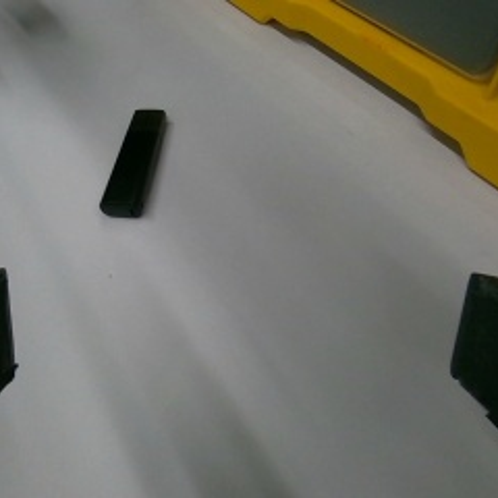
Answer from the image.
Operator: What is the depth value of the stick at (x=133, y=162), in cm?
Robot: 20.4 cm
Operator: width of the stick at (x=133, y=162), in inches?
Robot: 0.7 in
